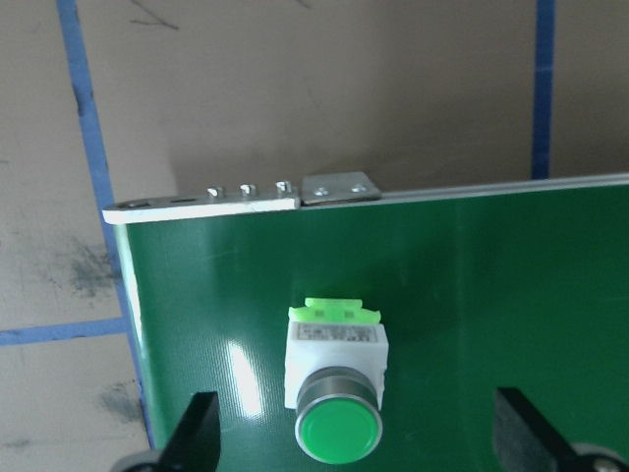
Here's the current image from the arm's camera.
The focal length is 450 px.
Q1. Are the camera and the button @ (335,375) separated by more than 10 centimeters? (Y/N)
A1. Y

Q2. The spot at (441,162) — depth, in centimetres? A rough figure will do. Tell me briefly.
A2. Somewhere near 25 centimeters.

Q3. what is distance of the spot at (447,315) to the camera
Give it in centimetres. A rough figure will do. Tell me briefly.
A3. I'd estimate 20 centimeters.

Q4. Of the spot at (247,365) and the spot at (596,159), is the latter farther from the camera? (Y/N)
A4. Y

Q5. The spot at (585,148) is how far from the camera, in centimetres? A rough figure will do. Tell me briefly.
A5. Around 25 centimeters.

